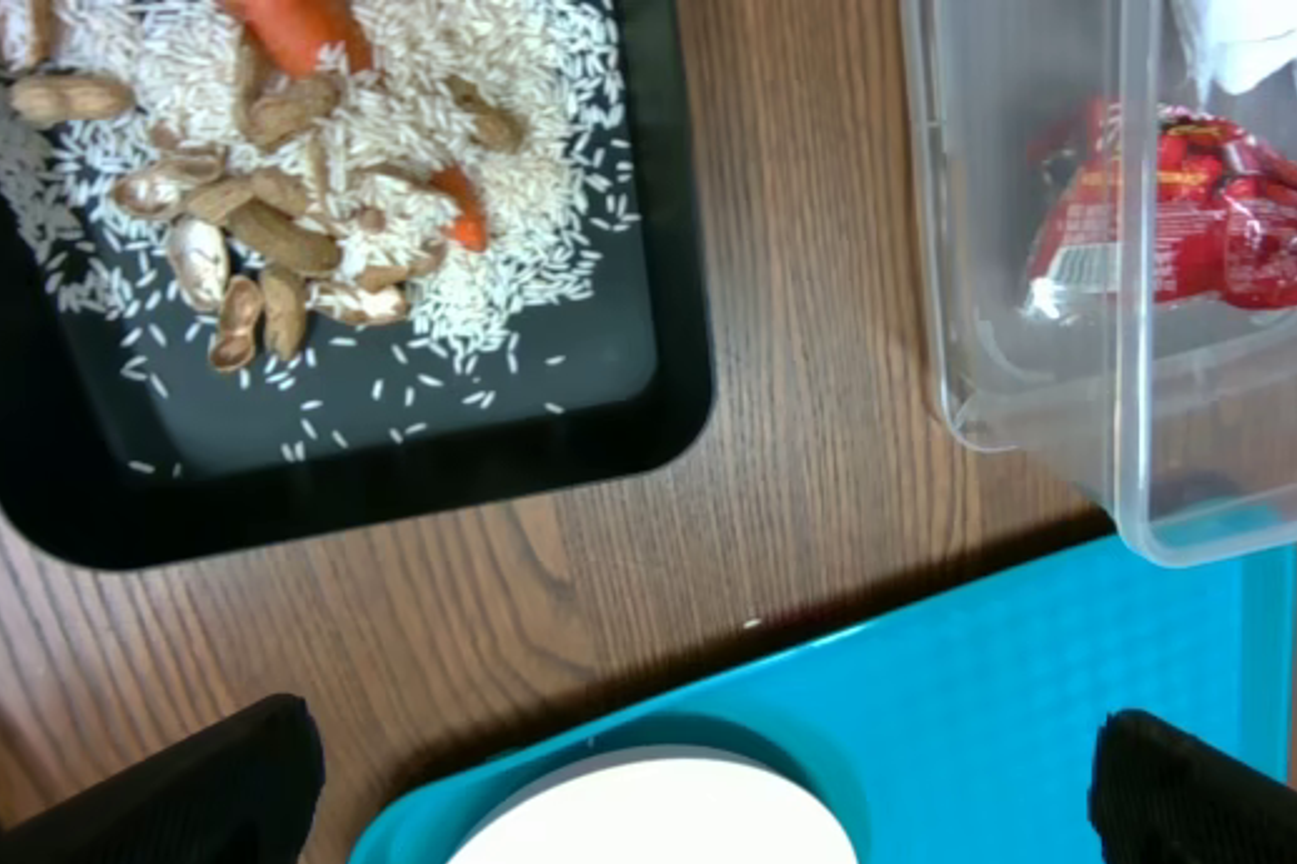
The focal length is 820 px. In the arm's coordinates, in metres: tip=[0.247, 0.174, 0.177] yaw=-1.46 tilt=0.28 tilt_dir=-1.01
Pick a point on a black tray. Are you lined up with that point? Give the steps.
Black tray: at (58, 421)
Where the gripper would land: (563, 374)
Gap right in the picture ≈ -0.140 m
Gap up in the picture ≈ -0.005 m
Picture right, in the arm's axes = (cos(yaw), sin(yaw)) = (cos(-1.46), sin(-1.46)) = (0.111, -0.994)
Picture up, in the arm's axes = (-sin(yaw), cos(yaw)) = (0.994, 0.111)
Move = gap right × picture right + gap up × picture up = -0.140 × (0.111, -0.994) + (-0.005) × (0.994, 0.111) = (-0.021, 0.139) m
New position = tip + move = (0.247, 0.174) + (-0.021, 0.139) = (0.226, 0.313) m
Length of the move = √((-0.021)² + 0.139²) = 0.141 m
Lined up (within 0.02 m)? 0.141 ≥ 0.02, so no
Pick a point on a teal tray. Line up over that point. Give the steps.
Teal tray: at (925, 714)
Where the gripper would land: (563, 374)
Gap right in the picture ≈ 0.146 m
Gap up in the picture ≈ -0.155 m
Picture right, in the arm's axes = (cos(yaw), sin(yaw)) = (cos(-1.46), sin(-1.46)) = (0.111, -0.994)
Picture up, in the arm's axes = (-sin(yaw), cos(yaw)) = (0.994, 0.111)
Move = gap right × picture right + gap up × picture up = 0.146 × (0.111, -0.994) + (-0.155) × (0.994, 0.111) = (-0.138, -0.162) m
New position = tip + move = (0.247, 0.174) + (-0.138, -0.162) = (0.109, 0.012) m
Length of the move = √((-0.138)² + (-0.162)²) = 0.213 m
Lined up to begin with (within 0.02 m)? 0.213 ≥ 0.02, so no
